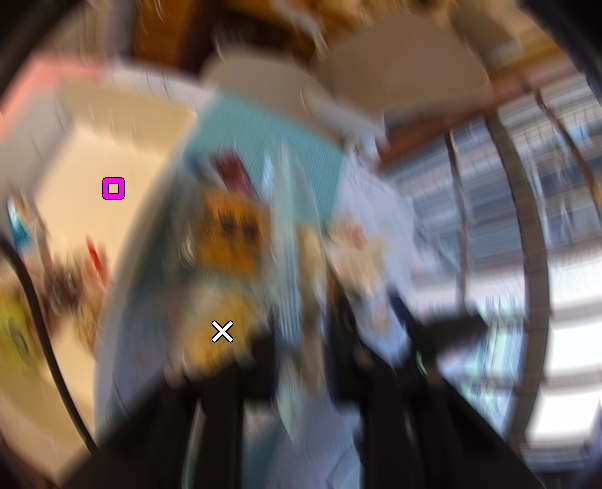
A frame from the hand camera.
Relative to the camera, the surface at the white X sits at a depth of 0.199 m.
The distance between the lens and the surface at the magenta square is 0.187 m.
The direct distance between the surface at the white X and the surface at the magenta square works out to 0.198 m.
